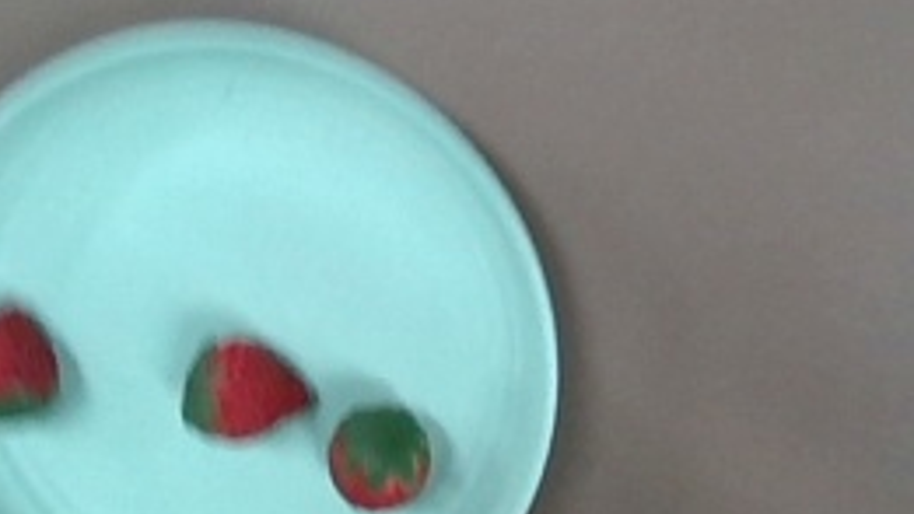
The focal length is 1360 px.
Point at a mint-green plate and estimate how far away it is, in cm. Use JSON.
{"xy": [183, 183], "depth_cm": 41.6}
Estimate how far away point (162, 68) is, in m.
0.40
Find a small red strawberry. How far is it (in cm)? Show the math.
Location: (243, 389)
Endpoints: (182, 415), (286, 364)
Apparent span = sqrt((286 - 182)^2 + (415 - 364)^2) = 116 px
Actual span ≈ 3.4 cm
Depth = focal length * actual span / apparent span = 1360 * 3.4 / 116 = 39.9 cm
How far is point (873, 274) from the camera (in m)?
0.41
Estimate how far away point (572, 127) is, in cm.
40.9
